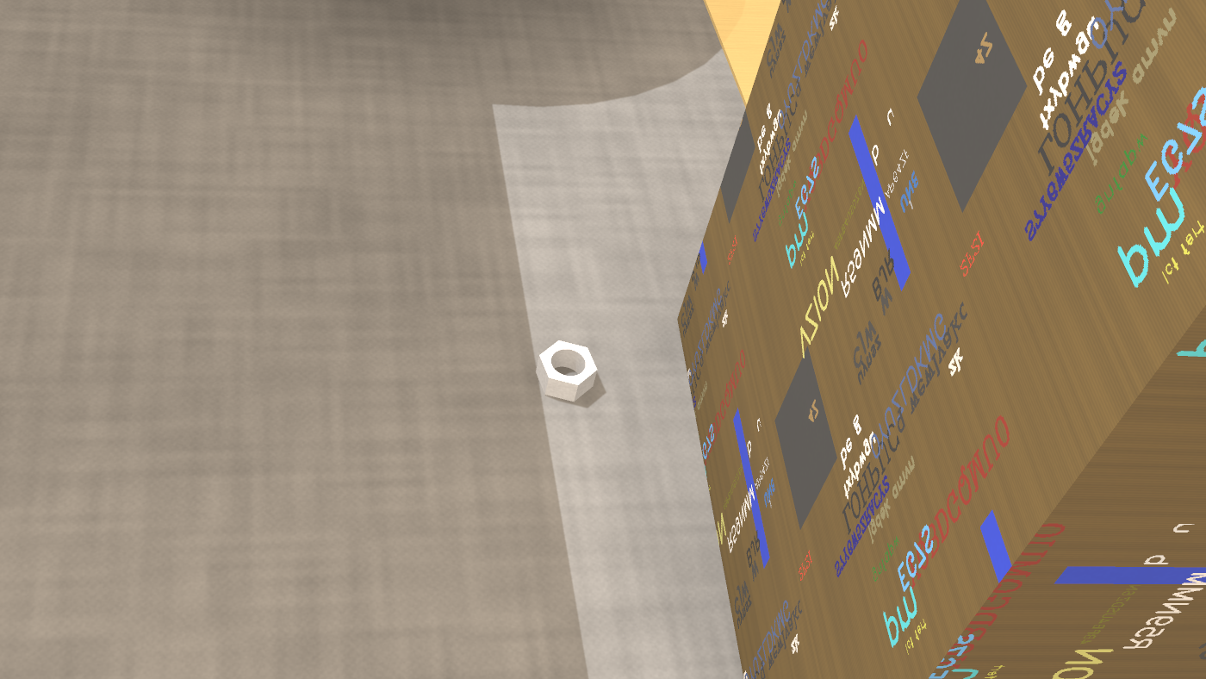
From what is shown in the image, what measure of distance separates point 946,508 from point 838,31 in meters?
0.097

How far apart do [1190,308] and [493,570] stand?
186 mm

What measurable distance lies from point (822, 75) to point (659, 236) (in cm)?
12.6

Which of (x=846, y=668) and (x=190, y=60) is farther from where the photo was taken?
(x=190, y=60)

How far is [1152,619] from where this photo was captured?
0.654 feet

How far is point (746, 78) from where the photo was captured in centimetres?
43.7

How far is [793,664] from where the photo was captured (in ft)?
0.866

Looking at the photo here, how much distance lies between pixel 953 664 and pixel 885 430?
40 millimetres

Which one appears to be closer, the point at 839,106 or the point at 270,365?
the point at 839,106

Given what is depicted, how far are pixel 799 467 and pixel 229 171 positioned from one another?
188mm

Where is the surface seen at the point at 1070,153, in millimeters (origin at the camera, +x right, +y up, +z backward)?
(59, 23, -173)

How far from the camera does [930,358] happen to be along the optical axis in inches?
8.27

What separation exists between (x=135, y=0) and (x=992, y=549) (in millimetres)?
323

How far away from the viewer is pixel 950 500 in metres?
0.202

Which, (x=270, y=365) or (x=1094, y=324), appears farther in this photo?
(x=270, y=365)

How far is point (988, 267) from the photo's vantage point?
0.633 feet

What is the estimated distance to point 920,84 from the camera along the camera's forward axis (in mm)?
218

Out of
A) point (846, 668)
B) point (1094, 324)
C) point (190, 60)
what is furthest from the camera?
point (190, 60)

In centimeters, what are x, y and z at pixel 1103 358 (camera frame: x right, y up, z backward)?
(6.0, -0.2, -16.3)

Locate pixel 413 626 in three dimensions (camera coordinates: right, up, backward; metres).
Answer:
(-0.040, -0.061, -0.289)

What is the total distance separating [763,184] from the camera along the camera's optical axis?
29.4cm

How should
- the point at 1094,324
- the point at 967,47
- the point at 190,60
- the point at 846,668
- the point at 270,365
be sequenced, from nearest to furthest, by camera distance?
the point at 1094,324 → the point at 967,47 → the point at 846,668 → the point at 270,365 → the point at 190,60

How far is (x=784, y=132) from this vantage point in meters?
0.282
